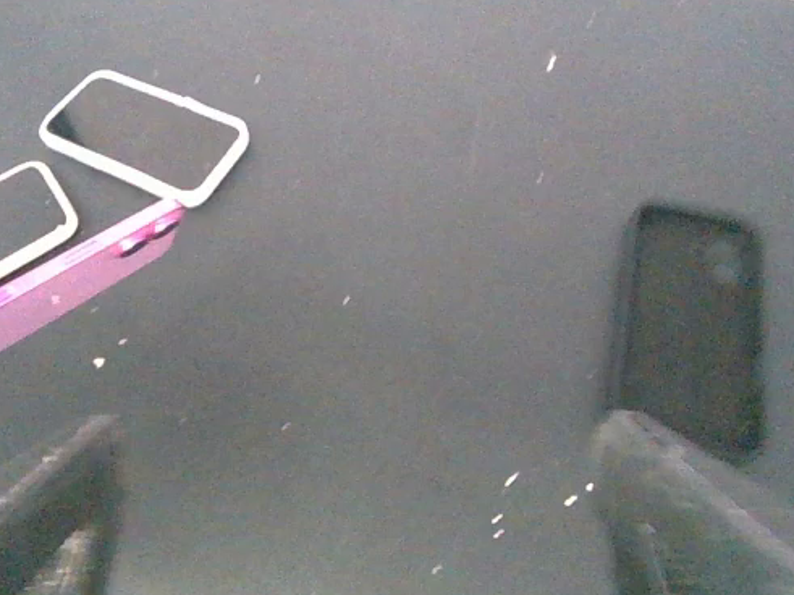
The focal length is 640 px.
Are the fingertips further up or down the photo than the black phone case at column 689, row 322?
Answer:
down
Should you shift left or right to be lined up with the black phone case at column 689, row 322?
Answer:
right
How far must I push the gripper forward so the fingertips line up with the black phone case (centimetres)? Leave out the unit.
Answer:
23.5
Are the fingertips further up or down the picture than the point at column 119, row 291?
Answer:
down
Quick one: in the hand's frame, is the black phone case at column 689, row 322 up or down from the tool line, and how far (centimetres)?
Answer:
down 13.7
